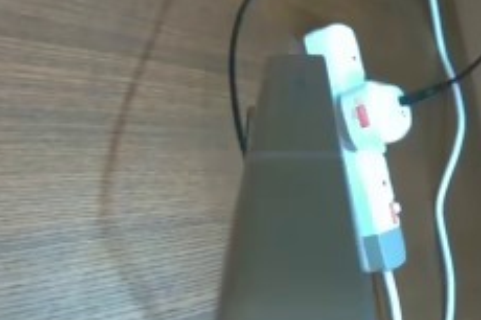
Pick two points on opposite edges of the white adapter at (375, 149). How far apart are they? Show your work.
True size ≈ 19.9 cm
Edge pixels: (344, 26), (404, 261)
Size in the image = √((404 - 344)² + (261 - 26)²) = 243 px
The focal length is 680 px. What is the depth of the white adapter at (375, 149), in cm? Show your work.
Distance = focal length · true size / size in the image = 680 · 19.9 / 243 = 55.7 cm
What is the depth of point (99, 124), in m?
0.356
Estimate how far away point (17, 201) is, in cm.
30.8
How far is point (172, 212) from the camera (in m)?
0.391
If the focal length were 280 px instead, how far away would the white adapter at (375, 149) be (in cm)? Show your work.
Distance = focal length · true size / size in the image = 280 · 19.9 / 243 = 22.9 cm
